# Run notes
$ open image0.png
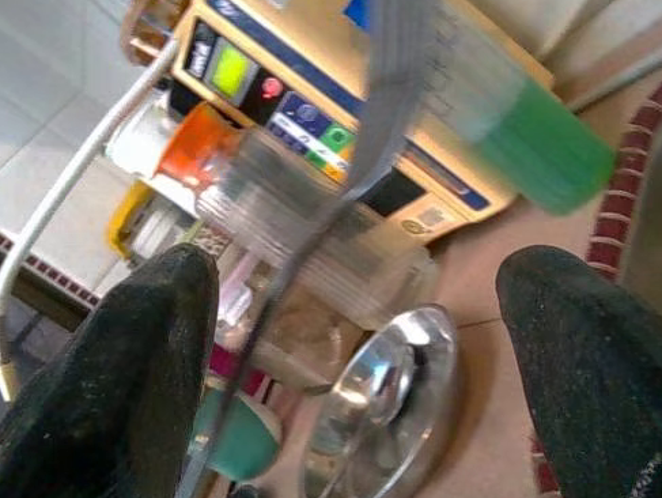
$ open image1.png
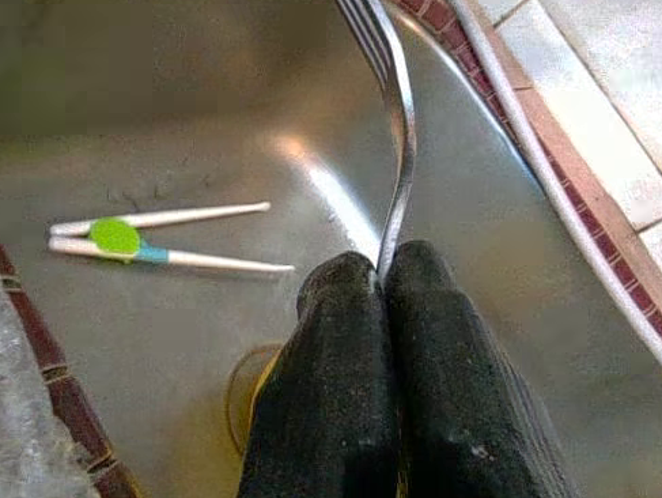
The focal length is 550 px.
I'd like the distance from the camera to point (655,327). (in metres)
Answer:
Looks like 0.347 metres.
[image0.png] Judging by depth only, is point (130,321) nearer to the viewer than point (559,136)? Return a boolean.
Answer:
True
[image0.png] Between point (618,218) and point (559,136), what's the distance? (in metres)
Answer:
Close to 0.061 metres.
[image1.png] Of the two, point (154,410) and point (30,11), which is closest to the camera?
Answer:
Closer: point (30,11)
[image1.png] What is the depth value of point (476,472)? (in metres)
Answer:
Maybe 0.057 metres.
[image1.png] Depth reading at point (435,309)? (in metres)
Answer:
The camera is 0.075 metres from point (435,309).
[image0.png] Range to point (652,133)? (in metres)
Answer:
Maybe 0.353 metres.
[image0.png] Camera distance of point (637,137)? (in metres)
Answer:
Around 0.356 metres.
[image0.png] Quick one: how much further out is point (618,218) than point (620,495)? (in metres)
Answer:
Depth difference is 0.261 metres.
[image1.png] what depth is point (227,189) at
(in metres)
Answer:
Somewhere near 0.368 metres.
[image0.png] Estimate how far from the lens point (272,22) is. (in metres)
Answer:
Point (272,22) sits about 0.362 metres away.
